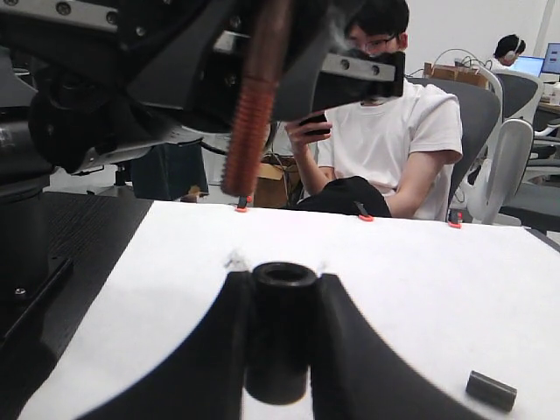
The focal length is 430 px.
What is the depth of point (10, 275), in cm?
35.9
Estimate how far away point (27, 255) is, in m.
0.368
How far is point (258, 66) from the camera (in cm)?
10.1
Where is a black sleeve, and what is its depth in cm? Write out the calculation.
Position in the image: (491, 390)
Opposite edges: (485, 403), (496, 379)
Size in pixels = √((496 - 485)² + (403 - 379)²) = 26 px
Actual size ≈ 2.0 cm
Depth = focal length × actual size / size in pixels = 430 × 2.0 / 26 = 33.1 cm
